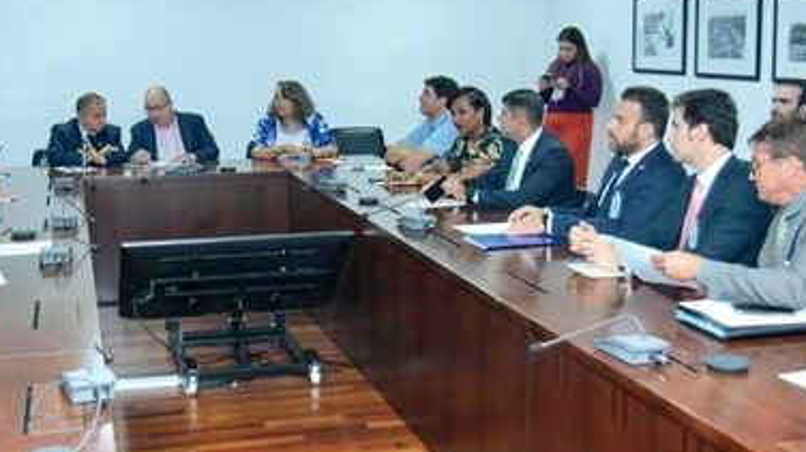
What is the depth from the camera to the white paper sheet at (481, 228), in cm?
394.3
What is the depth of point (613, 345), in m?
2.303
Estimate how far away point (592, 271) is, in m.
3.178
